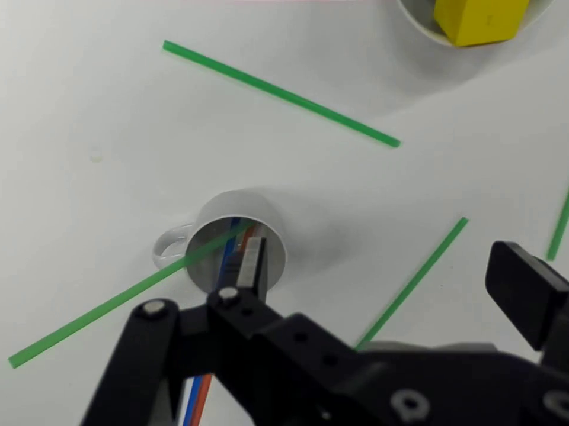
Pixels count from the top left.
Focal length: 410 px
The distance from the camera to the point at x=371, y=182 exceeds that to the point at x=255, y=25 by 7 centimetres.
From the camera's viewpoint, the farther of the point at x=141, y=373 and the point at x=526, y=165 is the point at x=526, y=165.
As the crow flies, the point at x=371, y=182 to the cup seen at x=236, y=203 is 16 centimetres.
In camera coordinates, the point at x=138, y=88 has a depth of 39 centimetres.
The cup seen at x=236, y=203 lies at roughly 38 centimetres from the camera.
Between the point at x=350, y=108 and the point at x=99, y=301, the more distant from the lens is the point at x=99, y=301.
